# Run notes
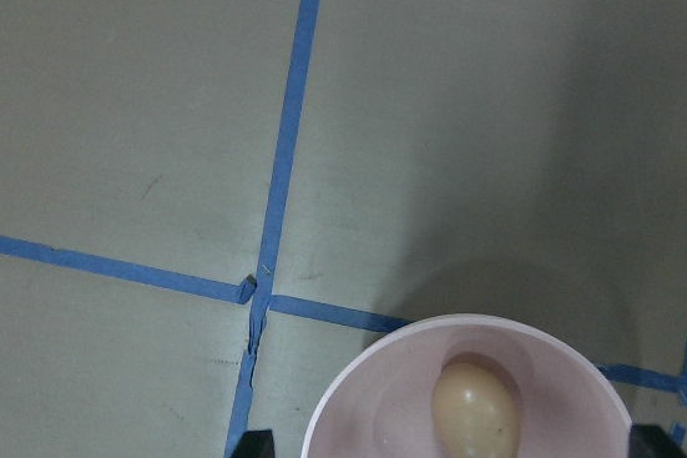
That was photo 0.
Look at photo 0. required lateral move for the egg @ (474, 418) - Right.
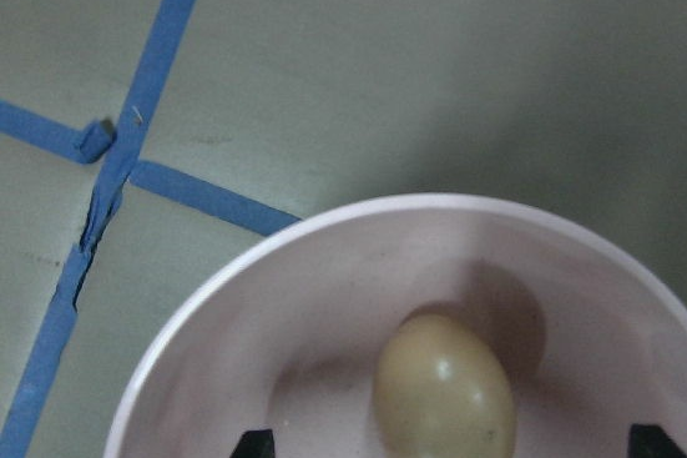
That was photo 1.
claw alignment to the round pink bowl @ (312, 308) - Left by 4.0 centimeters, up by 3.2 centimeters.
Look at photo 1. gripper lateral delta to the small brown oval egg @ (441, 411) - Left by 0.1 centimeters.
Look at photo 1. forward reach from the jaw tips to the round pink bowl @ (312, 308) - 2.3 centimeters.
